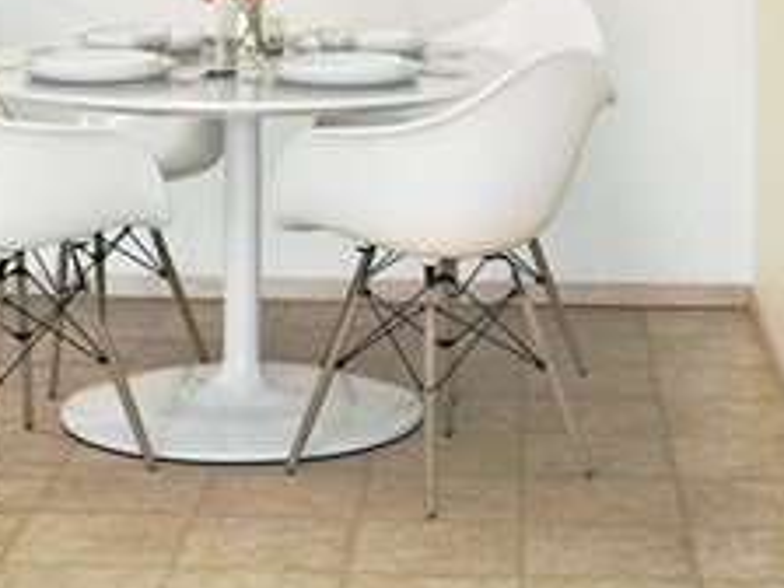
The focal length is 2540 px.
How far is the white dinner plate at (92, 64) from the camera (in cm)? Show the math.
Endpoints: (26, 66), (173, 66)
True span ~ 27.4 cm
Apparent span = 173 - 26 = 147 px
Distance = focal length * true span / apparent span = 2540 * 27.4 / 147 = 473.4 cm
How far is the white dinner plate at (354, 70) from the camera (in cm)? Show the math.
Endpoints: (274, 69), (416, 69)
True span ~ 26.3 cm
Apparent span = 416 - 274 = 142 px
Distance = focal length * true span / apparent span = 2540 * 26.3 / 142 = 470.4 cm
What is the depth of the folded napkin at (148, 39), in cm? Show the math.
Endpoints: (81, 34), (202, 43)
True span ~ 25.0 cm
Apparent span = sqrt((202 - 81)**2 + (43 - 34)**2) = 121 px
Distance = focal length * true span / apparent span = 2540 * 25.0 / 121 = 524.8 cm
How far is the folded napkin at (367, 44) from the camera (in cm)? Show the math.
Endpoints: (292, 38), (425, 44)
True span ~ 27.2 cm
Apparent span = sqrt((425 - 292)**2 + (44 - 38)**2) = 133 px
Distance = focal length * true span / apparent span = 2540 * 27.2 / 133 = 519.5 cm
